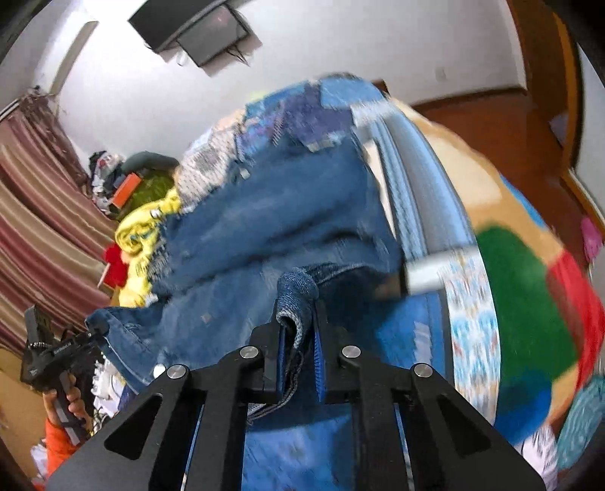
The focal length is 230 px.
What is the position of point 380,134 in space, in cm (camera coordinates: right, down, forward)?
(16.4, -22.1, 38.7)

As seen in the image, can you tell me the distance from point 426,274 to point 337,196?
0.486 feet

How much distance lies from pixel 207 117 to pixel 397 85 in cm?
135.1

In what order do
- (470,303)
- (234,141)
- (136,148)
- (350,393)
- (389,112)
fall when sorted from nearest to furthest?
(350,393)
(470,303)
(389,112)
(234,141)
(136,148)

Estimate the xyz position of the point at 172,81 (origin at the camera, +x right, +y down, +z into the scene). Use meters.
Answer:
(-0.850, -1.178, 1.145)

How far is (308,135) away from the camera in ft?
1.79

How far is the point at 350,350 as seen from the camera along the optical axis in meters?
0.07

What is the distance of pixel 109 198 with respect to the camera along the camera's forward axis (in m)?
1.45

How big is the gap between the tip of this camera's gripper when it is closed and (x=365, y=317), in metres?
0.10

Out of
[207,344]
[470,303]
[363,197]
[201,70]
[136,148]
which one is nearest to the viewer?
[470,303]

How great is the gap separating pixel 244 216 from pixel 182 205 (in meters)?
0.49

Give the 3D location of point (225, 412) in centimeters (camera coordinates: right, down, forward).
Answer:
(-1.8, 4.3, 4.9)

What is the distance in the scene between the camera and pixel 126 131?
1.39 metres

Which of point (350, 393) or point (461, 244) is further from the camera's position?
point (461, 244)

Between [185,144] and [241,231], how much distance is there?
165.7 centimetres

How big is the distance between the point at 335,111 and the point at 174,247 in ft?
1.81

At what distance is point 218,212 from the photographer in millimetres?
440

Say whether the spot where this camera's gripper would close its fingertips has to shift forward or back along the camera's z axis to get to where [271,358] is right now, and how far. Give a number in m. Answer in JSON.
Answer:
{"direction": "back", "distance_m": 0.054}

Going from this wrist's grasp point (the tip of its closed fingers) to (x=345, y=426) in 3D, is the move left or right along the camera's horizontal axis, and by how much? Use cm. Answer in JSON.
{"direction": "right", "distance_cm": 3.5}

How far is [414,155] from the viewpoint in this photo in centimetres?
29.4

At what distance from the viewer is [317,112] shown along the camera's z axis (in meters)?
0.58

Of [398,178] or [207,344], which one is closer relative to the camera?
[207,344]

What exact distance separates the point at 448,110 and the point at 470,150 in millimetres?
1427

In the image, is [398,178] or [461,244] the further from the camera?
[398,178]

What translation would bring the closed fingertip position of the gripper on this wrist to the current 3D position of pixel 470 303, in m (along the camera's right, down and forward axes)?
(0.149, 0.009, 0.025)

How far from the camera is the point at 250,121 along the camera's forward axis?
70.4cm

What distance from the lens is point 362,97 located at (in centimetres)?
58.1
